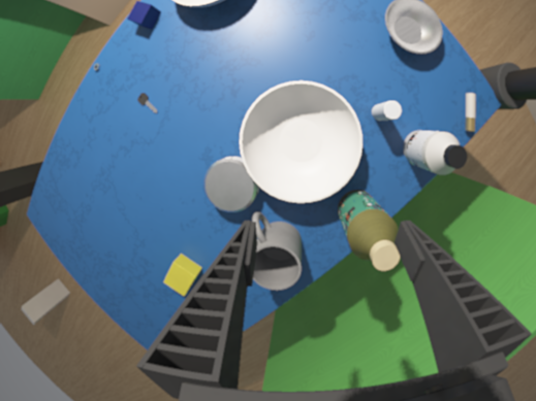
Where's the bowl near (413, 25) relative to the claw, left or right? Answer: In this image, the bowl near (413, 25) sits on the gripper's right.
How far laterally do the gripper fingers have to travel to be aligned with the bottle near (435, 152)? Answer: Measured left/right from the fingertips, the bottle near (435, 152) sits 0.171 m right.
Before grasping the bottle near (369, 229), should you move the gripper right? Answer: Yep
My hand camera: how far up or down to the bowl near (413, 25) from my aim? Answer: On the wrist cam picture, the bowl near (413, 25) is away from where the fingers aim, vertically, by 0.133 m up.
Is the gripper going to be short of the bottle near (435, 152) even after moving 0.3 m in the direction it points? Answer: Nope
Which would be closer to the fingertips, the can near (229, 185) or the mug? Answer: Between the can near (229, 185) and the mug, my fingertips are closest to the can.
